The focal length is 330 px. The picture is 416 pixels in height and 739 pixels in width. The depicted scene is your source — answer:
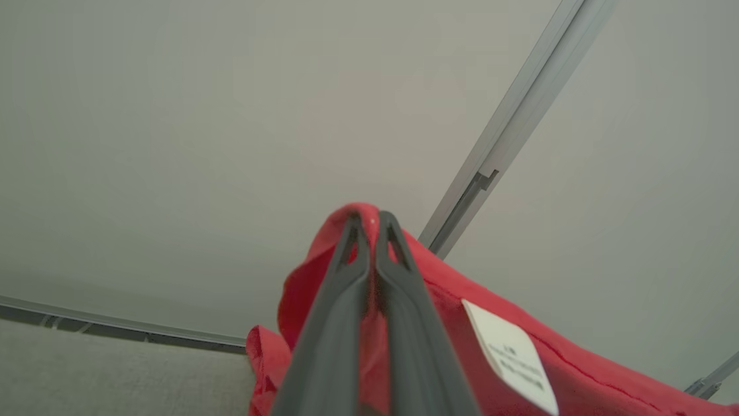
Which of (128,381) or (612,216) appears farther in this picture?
(612,216)

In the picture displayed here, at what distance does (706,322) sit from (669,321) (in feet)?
0.388

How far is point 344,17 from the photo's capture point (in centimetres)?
35.6

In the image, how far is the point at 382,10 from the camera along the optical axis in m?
0.356

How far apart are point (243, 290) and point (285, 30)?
14.79 inches

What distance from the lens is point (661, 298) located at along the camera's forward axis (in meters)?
0.655

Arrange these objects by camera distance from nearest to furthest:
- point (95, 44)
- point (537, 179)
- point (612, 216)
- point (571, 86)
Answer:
1. point (95, 44)
2. point (571, 86)
3. point (537, 179)
4. point (612, 216)

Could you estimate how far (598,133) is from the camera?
46.1cm

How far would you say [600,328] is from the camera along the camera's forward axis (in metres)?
0.675

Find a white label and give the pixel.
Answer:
(510, 359)

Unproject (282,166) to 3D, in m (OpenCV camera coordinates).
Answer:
(-0.114, -0.055, 0.431)

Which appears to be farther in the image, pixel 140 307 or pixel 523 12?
pixel 140 307

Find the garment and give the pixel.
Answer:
[553,369]

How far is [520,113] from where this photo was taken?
436 millimetres

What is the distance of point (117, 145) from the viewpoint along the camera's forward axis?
1.295ft

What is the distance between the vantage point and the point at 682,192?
53.0 cm

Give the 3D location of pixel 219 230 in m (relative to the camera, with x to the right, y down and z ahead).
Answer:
(-0.210, 0.031, 0.464)

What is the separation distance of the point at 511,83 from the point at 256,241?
1.355 feet

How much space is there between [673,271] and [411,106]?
65.1 cm
